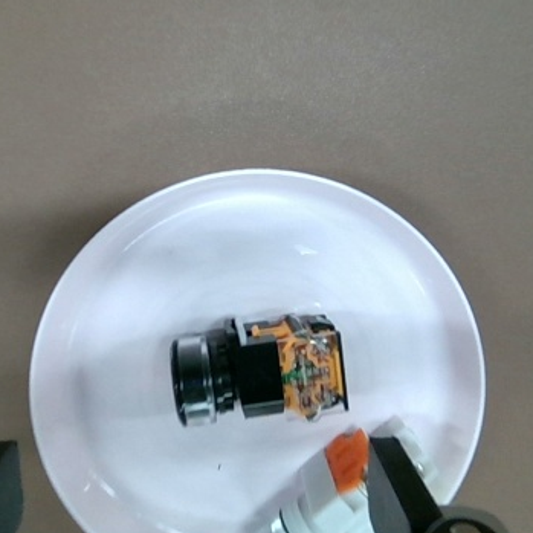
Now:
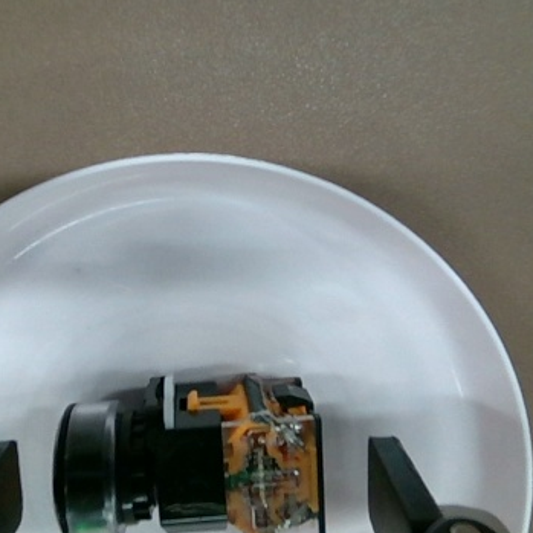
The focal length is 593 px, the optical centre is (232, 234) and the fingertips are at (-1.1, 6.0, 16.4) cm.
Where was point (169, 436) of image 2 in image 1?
[243, 351]
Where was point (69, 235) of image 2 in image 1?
[163, 229]
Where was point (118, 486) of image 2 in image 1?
[214, 386]
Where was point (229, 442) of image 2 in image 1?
[283, 352]
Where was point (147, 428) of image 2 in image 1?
[228, 349]
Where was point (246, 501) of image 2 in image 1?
[296, 391]
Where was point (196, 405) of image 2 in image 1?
[258, 333]
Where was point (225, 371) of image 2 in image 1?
[273, 313]
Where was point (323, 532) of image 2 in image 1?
[346, 407]
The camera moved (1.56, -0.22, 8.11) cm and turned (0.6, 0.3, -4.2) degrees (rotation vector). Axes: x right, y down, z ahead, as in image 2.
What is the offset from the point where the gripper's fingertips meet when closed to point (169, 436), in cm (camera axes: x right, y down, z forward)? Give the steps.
Same point in image 1: (243, 351)
Lens distortion: small
Corrected for the turn = (243, 351) rotated by (-0.6, -0.3, 4.2) degrees = (231, 358)
Parallax in y = 358 - 436 = -78 px
Pixels from centre = 358 - 234 = 124 px
Depth = (focal length * move down - pixels from centre * move ahead) / parallax = (593 * (-0.22) - 124 * 8.11) / (-78) = (-130.46 - 1005.64) / (-78) = -1136.1 / (-78) = 14.6 cm
Right of the camera = (x - centre x) * depth / focal length = (169 - 232) * 14.6 / 593 = -1.6 cm
Down from the camera = (y - centre y) * depth / focal length = (436 - 234) * 14.6 / 593 = 5.0 cm
From the fingertips = (right, down, depth) - fingertips = (-1.6, 5.0, 14.6) - (-1.1, 6.0, 16.4) = (-0.5, -1.0, -1.8) cm
Would the fingertips close on that exact spot? maybe
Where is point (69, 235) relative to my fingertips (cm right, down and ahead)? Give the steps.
Same point in image 1: (163, 229)
Lens distortion: small
Corrected for the turn = (163, 229) rotated by (-0.6, -0.3, 4.2) degrees = (160, 230)
Parallax in x = 160 - 69 = 91 px
Pixels from centre = 160 - 232 = -72 px
Depth = (focal length * move right - pixels from centre * move ahead) / parallax = (593 * 1.56 - (-72) * 8.11) / 91 = (925.08 - (-583.92)) / 91 = 1509 / 91 = 16.6 cm
Right of the camera = (x - centre x) * depth / focal length = (69 - 232) * 16.6 / 593 = -4.6 cm
Down from the camera = (y - centre y) * depth / focal length = (235 - 234) * 16.6 / 593 = 0.0 cm
From the fingertips = (right, down, depth) - fingertips = (-4.6, 0.0, 16.6) - (-1.1, 6.0, 16.4) = (-3.5, -6.0, 0.2) cm
Would the fingertips close on that exact spot? no
